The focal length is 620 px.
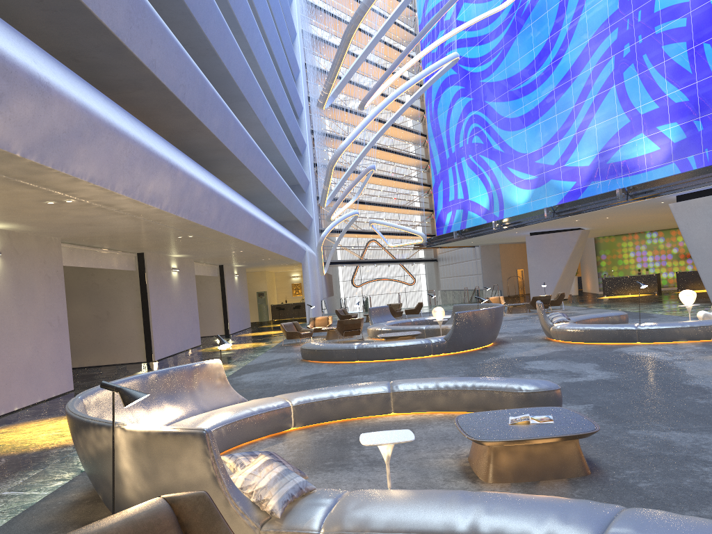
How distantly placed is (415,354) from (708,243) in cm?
1460

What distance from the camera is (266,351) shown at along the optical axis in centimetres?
1935

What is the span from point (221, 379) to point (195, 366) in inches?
16.0

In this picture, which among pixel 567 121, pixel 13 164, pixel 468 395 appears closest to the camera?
pixel 13 164

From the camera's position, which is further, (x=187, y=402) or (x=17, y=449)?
(x=17, y=449)

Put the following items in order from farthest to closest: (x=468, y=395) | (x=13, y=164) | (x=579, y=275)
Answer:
(x=579, y=275), (x=468, y=395), (x=13, y=164)

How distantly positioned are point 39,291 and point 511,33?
2902cm

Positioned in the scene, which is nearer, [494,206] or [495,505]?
[495,505]

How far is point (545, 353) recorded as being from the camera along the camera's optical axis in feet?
43.3

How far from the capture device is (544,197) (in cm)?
3175

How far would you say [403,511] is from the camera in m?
3.66

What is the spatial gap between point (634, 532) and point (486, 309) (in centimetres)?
1190

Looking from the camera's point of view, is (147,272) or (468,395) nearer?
(468,395)

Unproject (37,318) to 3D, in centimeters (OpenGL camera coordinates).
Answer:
(-653, -62, -1265)

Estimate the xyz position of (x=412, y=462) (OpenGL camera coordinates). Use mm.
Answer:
(557, -1712, -6062)

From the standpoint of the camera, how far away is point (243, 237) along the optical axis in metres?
18.4

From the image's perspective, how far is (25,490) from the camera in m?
6.28

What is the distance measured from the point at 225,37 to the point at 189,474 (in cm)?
1597

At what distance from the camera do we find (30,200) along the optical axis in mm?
9078

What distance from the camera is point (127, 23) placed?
32.1 feet

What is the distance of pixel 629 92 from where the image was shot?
83.4 ft

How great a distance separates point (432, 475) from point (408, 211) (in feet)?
186

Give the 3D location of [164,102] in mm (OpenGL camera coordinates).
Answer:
(-4738, 4588, -15243)
